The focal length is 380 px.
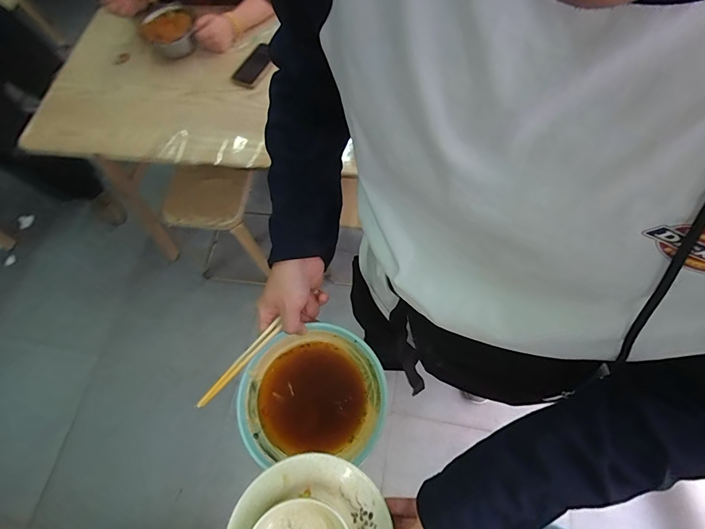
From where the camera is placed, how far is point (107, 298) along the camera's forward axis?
1.65 meters

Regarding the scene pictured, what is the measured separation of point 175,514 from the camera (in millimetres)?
1291

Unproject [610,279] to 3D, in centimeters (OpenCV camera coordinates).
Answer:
(16.3, 1.0, 24.2)

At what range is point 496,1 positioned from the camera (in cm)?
18.8

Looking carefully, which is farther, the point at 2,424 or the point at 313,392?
the point at 2,424

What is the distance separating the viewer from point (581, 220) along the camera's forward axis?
0.23m

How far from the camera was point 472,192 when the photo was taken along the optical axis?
0.27 metres

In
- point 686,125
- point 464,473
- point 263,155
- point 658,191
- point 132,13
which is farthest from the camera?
point 132,13

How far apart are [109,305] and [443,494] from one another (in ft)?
5.59

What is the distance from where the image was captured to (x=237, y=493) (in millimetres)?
1372

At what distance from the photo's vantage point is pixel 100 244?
1.70 metres

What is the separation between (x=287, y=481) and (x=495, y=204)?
304mm

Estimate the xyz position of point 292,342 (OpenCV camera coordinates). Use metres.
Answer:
(-0.080, 0.104, 0.514)

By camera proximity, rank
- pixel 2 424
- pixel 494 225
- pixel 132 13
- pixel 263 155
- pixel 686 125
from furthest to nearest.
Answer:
pixel 2 424
pixel 132 13
pixel 263 155
pixel 494 225
pixel 686 125

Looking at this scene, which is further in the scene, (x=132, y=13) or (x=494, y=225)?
(x=132, y=13)

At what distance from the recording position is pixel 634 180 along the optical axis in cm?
19.5

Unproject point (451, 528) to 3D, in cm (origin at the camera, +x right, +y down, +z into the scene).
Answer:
(7.8, 20.9, 30.4)

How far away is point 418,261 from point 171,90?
0.98 meters

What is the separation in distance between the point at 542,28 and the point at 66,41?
9.048ft

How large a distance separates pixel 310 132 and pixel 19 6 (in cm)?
215.2

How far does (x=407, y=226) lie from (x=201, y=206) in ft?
3.27

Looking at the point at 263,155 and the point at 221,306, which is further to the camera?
the point at 221,306

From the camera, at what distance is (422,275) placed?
1.259 ft
